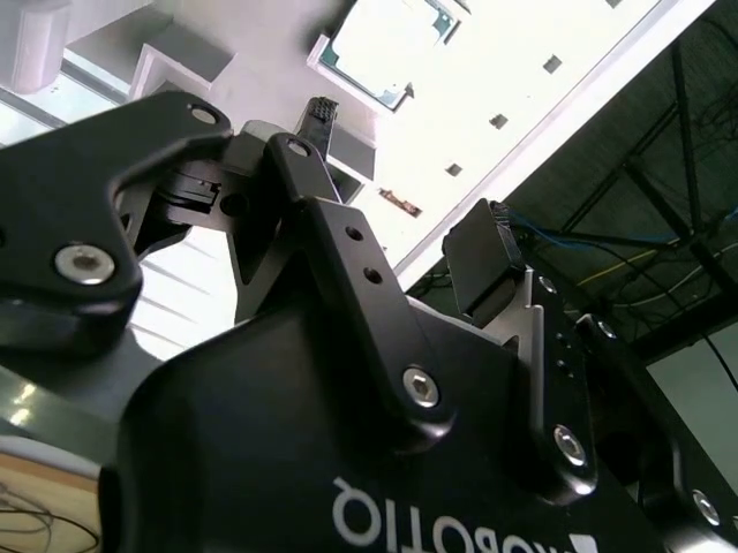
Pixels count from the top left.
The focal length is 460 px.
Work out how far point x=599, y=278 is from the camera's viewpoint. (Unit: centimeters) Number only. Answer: 138.5
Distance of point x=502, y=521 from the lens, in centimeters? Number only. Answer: 6.8
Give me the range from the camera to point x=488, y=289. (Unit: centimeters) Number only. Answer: 13.7
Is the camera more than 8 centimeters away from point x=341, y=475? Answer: No.
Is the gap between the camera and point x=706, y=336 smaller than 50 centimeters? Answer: No.
